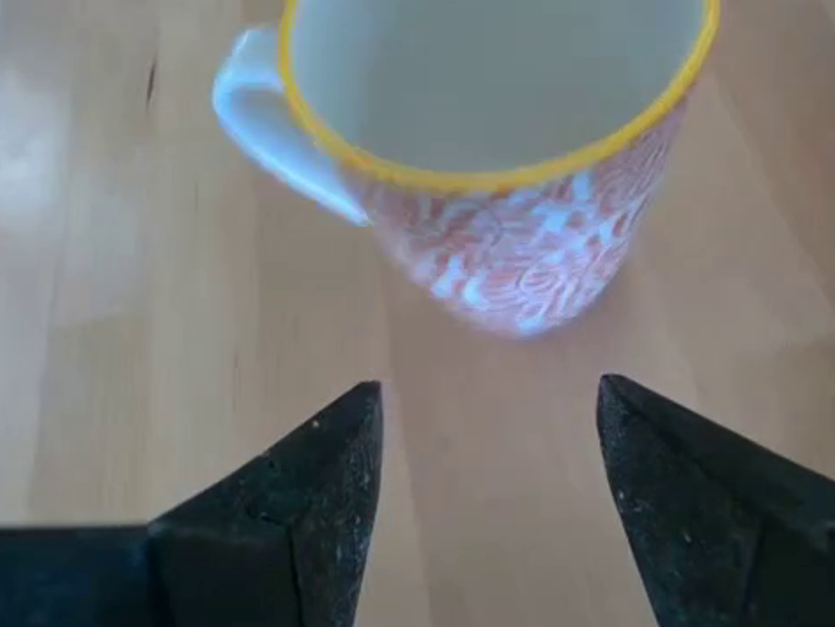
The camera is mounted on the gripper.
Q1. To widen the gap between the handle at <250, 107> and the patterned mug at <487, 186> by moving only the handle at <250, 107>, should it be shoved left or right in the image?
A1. Left.

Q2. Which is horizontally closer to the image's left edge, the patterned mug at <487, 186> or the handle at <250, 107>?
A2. The handle.

